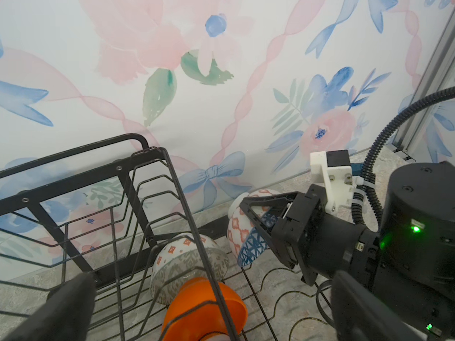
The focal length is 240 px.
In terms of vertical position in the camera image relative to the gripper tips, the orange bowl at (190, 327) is further down.
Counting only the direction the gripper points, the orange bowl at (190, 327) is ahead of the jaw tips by 11 cm.
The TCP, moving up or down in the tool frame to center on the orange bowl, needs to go 22 cm down.
